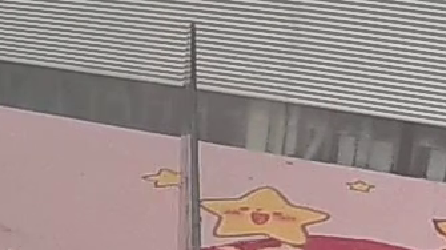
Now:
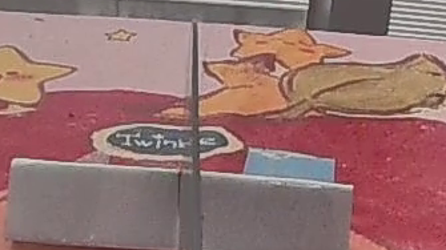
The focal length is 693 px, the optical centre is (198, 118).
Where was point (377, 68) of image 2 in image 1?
out of view
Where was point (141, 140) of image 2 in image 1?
out of view
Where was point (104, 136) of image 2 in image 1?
out of view
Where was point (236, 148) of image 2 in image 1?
out of view
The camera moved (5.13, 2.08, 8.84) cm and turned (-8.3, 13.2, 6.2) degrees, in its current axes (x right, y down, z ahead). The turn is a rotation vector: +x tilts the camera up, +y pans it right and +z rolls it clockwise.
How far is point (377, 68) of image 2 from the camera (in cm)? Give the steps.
Same point in image 1: out of view, so can't triangulate
Estimated depth: about 40.5 cm
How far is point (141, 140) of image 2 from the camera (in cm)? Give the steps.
Same point in image 1: out of view, so can't triangulate
Estimated depth: about 31.1 cm
